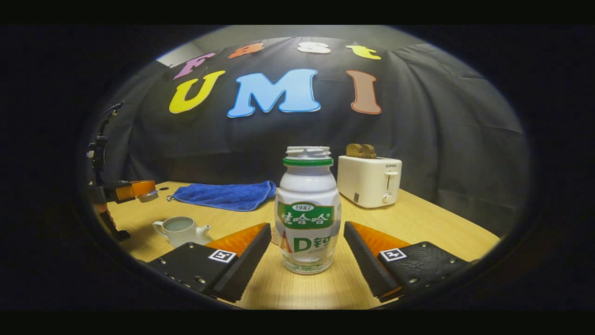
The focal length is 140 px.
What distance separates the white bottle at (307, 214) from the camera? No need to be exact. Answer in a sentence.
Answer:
Measured from the camera, the white bottle at (307, 214) is 11 centimeters away.
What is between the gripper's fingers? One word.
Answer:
Bottle
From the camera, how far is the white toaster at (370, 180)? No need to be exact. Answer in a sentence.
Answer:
The white toaster at (370, 180) sits 33 centimeters from the camera.
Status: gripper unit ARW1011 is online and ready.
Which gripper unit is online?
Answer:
The gripper unit online is ARW1011.
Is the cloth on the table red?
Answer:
No, the cloth on the table is blue.
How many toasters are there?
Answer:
Just one
